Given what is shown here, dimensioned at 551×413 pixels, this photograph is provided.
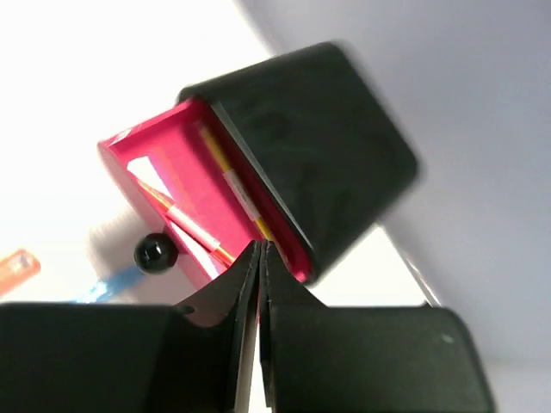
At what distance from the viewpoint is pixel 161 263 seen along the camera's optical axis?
233mm

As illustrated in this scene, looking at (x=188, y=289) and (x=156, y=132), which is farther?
(x=188, y=289)

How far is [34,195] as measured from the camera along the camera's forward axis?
1.119 feet

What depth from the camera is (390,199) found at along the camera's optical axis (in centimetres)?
32.8

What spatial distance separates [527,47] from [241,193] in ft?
1.13

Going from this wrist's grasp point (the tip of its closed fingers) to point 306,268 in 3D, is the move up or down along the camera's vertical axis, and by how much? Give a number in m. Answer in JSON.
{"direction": "down", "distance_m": 0.029}

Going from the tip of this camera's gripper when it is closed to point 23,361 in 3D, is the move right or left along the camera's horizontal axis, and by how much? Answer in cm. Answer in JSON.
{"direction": "left", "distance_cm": 1.7}

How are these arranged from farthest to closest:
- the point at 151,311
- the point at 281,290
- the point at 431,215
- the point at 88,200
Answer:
the point at 431,215, the point at 88,200, the point at 281,290, the point at 151,311

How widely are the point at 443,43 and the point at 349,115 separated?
18.9 centimetres

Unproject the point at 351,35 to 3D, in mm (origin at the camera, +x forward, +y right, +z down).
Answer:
(480, 109, -253)

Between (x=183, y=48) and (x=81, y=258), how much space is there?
1.065 ft

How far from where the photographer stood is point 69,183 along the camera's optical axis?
0.36m

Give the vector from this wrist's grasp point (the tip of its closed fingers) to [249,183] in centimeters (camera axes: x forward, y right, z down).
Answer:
(12.3, -1.5, -3.9)

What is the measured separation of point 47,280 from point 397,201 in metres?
0.35

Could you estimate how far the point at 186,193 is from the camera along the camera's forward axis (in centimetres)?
28.2

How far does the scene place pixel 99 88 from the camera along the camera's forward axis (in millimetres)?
408

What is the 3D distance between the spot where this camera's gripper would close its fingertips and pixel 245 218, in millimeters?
148

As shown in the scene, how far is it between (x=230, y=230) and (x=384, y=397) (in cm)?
26.5

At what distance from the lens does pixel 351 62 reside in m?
0.36

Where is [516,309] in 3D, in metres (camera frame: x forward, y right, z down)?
(0.513, 0.371, 0.150)

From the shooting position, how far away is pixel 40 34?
39.3 cm

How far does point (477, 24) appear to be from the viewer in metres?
0.38

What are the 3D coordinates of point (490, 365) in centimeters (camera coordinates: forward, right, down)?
(58.7, 37.8, 27.1)

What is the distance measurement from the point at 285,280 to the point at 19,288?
32.9cm

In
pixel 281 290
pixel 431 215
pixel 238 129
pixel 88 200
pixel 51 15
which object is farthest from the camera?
pixel 431 215

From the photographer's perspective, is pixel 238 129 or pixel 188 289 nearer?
pixel 238 129

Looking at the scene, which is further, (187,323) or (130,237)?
(130,237)
